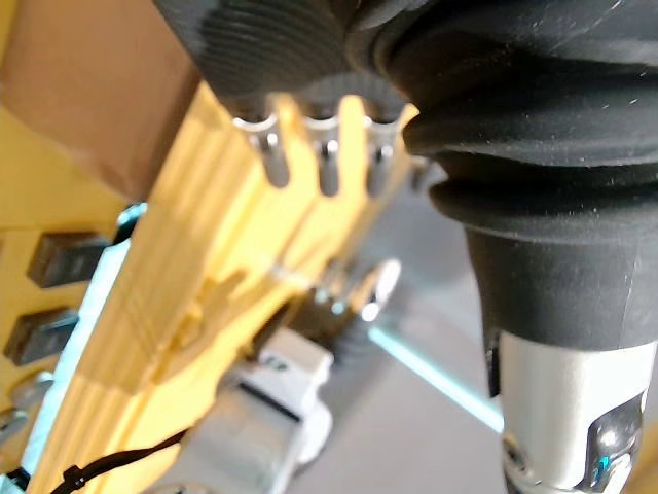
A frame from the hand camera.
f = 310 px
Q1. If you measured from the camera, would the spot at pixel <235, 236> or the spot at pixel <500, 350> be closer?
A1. spot at pixel <500, 350>

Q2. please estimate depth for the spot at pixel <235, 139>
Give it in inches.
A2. 6

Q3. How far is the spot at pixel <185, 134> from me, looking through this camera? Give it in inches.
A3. 7

